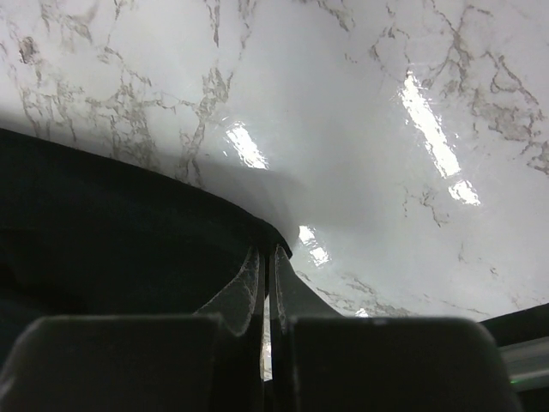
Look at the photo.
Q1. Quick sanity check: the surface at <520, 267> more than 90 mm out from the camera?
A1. Yes

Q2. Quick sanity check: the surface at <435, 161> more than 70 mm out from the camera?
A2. Yes

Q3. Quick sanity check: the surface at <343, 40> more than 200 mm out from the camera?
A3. No

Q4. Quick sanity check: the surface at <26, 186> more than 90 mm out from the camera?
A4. Yes

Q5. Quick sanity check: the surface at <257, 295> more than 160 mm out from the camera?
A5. No

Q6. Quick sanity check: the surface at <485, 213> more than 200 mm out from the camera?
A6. No

